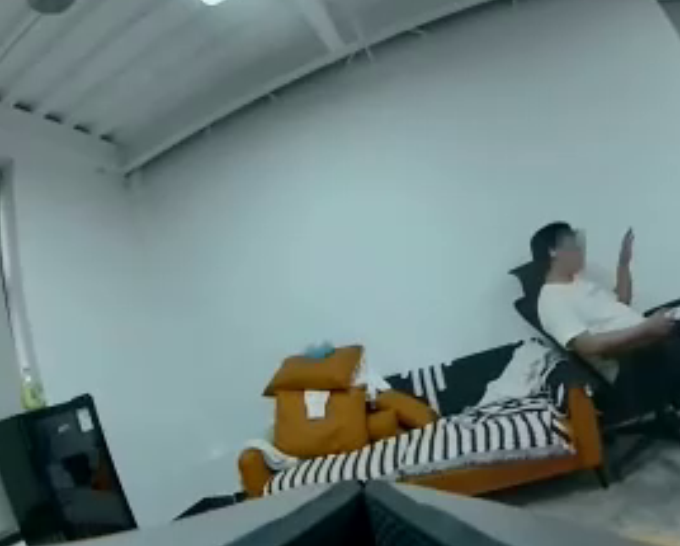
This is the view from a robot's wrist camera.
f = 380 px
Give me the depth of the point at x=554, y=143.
approx. 1.99 m
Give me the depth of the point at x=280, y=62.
approx. 2.39 m
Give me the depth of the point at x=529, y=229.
approx. 2.03 m
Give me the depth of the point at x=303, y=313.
approx. 2.43 m
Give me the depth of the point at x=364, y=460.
approx. 1.69 m
